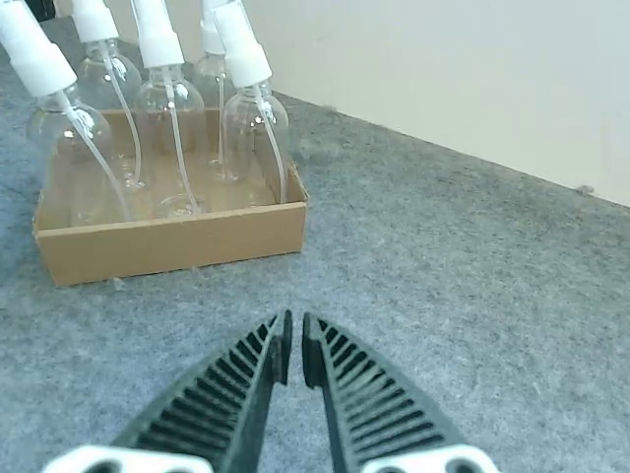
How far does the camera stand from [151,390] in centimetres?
21.9

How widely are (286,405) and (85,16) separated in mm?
257

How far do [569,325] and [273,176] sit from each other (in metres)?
0.212

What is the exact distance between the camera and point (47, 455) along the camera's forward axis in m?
0.191

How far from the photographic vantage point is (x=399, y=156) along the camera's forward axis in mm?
439

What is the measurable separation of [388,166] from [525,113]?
4.99 inches

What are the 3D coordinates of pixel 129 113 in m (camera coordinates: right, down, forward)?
(-0.135, -0.084, 0.304)

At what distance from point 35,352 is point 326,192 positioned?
0.230 metres

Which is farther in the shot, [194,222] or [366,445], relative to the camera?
[194,222]

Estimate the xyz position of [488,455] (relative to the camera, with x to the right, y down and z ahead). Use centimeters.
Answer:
(7.7, 10.4, 21.3)

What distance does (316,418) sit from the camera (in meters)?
0.217

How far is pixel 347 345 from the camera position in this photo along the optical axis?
109 mm

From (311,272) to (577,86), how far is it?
0.267 metres

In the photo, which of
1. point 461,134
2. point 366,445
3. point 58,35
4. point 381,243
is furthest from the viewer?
point 58,35

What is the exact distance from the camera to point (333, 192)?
37.6cm

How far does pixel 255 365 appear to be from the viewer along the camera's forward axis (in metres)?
0.105

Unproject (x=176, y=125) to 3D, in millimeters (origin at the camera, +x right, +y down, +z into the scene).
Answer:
(-89, -66, 264)

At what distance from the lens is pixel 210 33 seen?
0.941 ft

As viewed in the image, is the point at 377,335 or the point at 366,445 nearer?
the point at 366,445

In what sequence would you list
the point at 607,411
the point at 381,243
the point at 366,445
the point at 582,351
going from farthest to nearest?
the point at 381,243 → the point at 582,351 → the point at 607,411 → the point at 366,445

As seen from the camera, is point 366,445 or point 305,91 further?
point 305,91

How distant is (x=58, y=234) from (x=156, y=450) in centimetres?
19.7

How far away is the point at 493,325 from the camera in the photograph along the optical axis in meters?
0.277
